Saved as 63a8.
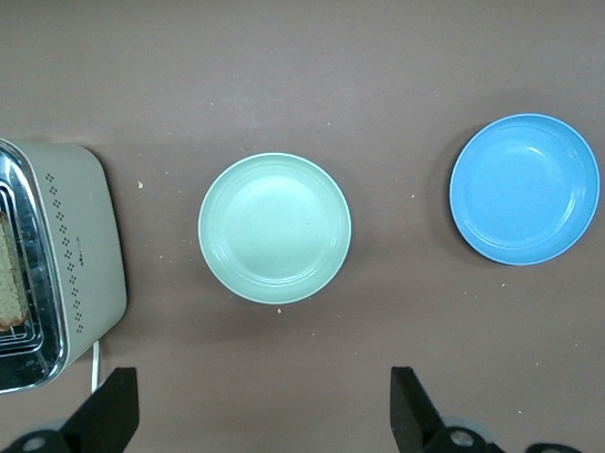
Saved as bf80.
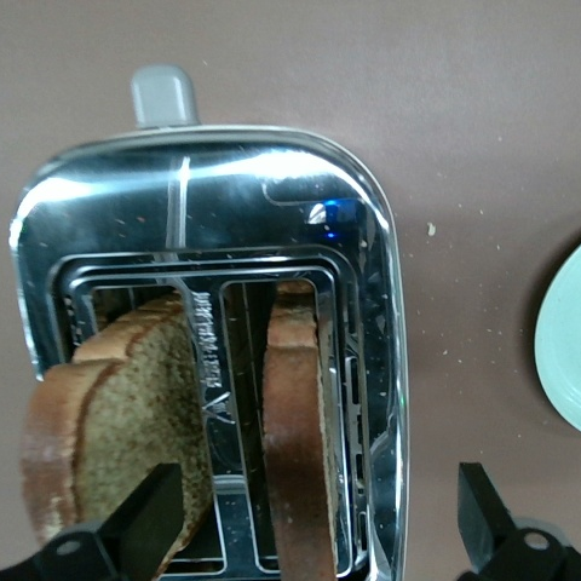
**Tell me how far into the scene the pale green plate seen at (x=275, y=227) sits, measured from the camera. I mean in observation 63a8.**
The camera is 577 millimeters from the pale green plate seen at (x=275, y=227).

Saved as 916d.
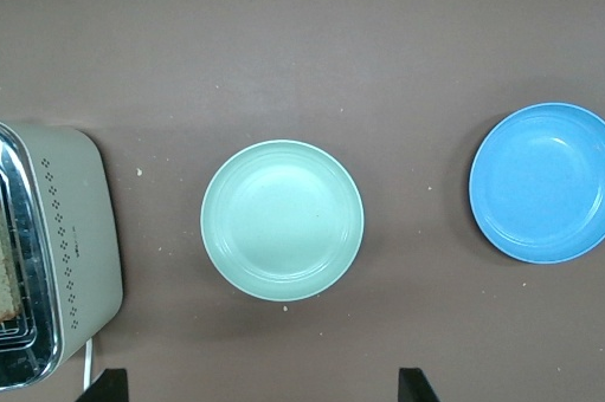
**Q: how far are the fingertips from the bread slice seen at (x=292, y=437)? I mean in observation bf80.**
The gap is 24 millimeters.

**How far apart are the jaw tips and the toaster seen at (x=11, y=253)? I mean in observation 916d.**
Something like 337 millimeters.

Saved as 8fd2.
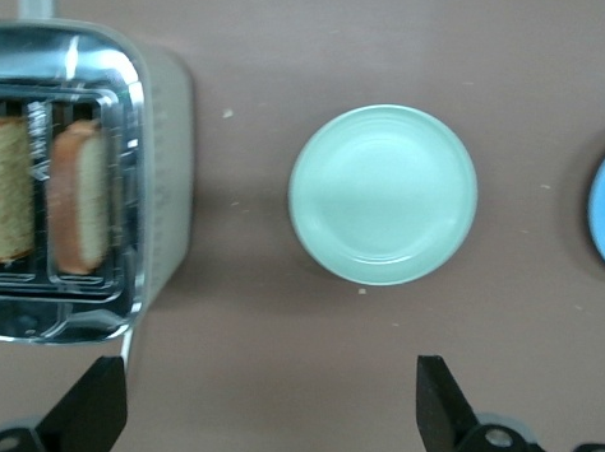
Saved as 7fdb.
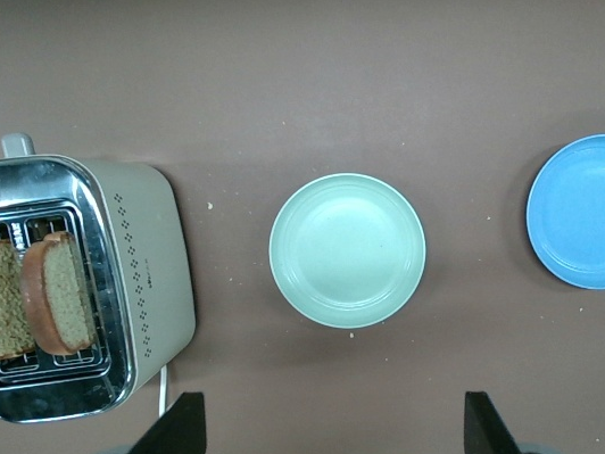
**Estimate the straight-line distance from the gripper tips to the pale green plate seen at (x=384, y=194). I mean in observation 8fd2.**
Close to 403 millimeters.

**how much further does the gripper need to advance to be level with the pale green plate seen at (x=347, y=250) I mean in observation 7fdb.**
Approximately 417 millimeters.

